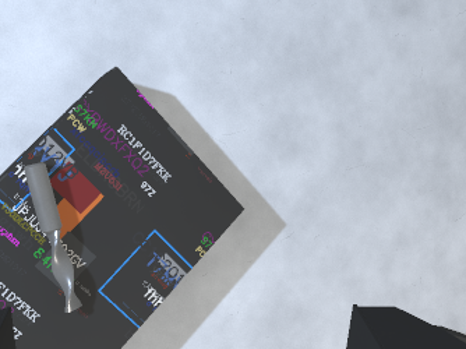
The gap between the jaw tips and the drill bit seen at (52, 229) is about 20.9 cm.
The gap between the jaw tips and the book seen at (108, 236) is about 22.4 cm.
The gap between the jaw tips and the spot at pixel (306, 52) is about 34.2 cm.
